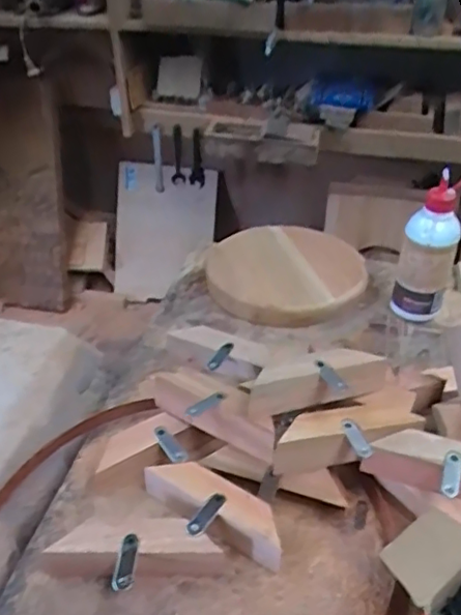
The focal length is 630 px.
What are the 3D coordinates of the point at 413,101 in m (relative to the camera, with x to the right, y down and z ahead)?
(0.494, -0.552, 1.719)

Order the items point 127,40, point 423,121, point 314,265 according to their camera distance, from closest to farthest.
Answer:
point 314,265 → point 127,40 → point 423,121

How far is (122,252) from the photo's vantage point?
2.205 metres

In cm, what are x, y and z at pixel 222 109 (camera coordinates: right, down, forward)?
(-2.3, -56.2, 182.2)

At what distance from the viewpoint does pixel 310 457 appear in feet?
1.989

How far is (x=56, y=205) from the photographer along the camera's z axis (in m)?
2.089

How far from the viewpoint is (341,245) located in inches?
41.59

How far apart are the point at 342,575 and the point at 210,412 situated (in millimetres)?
200

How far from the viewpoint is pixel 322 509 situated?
63.3cm

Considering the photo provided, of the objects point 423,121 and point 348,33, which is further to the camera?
point 423,121

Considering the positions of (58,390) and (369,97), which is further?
(369,97)

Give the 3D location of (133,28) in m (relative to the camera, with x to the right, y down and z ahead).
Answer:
(-0.233, -0.667, 1.550)

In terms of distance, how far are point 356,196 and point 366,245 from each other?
186 millimetres

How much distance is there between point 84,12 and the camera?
65.90 inches

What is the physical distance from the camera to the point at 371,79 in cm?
168.5

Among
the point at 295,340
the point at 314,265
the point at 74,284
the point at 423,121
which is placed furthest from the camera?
the point at 74,284

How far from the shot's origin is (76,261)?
208.3 cm

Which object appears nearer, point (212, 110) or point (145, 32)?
point (145, 32)

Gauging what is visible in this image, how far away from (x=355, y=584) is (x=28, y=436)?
392 millimetres

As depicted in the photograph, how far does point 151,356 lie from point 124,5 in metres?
1.186

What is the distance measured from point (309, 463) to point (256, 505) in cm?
6.6

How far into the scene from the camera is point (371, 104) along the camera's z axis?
1.711 m

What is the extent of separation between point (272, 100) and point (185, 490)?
1392 mm
